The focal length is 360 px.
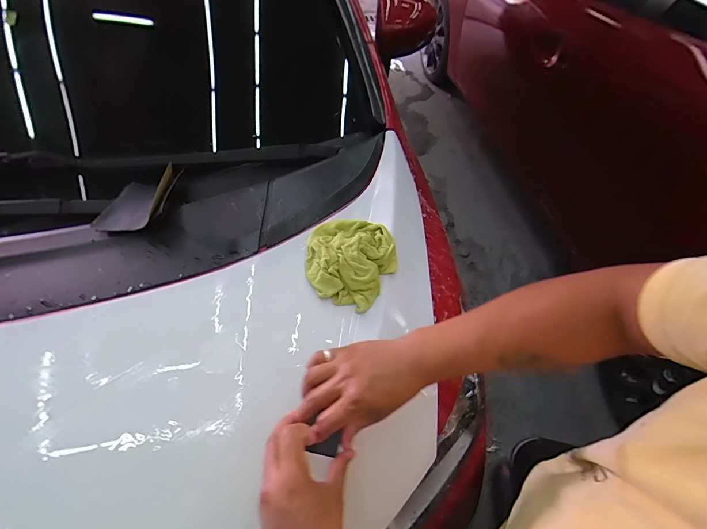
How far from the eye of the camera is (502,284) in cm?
180.6

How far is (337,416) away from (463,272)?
4.990 ft

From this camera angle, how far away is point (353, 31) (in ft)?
2.57

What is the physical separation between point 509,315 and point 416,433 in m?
0.26

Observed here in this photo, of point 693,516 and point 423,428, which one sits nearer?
point 693,516

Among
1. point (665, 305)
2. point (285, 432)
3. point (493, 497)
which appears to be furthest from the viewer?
point (493, 497)

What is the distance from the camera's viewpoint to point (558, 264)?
1.94m

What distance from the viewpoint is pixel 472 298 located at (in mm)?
1826

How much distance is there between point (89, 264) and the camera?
0.54 m

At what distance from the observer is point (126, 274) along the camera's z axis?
0.54m

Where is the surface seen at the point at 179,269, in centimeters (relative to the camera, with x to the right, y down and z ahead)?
(-26.0, 0.8, 53.9)

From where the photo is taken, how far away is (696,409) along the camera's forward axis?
272 millimetres

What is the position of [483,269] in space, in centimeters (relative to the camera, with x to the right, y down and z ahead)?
(64.2, 2.7, 177.6)

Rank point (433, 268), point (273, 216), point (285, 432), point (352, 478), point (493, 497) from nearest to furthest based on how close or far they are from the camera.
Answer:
point (285, 432) < point (352, 478) < point (273, 216) < point (433, 268) < point (493, 497)

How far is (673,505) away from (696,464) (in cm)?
3.0

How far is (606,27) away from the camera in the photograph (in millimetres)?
1470

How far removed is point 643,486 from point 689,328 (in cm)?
12.9

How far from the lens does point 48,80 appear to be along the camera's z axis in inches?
82.00

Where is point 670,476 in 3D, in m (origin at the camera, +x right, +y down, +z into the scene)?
(0.220, 0.147, 0.250)

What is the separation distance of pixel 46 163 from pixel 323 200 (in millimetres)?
486

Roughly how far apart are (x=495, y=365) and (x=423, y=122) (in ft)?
7.65

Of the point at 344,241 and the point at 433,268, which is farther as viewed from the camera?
the point at 433,268

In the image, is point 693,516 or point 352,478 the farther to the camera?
point 352,478
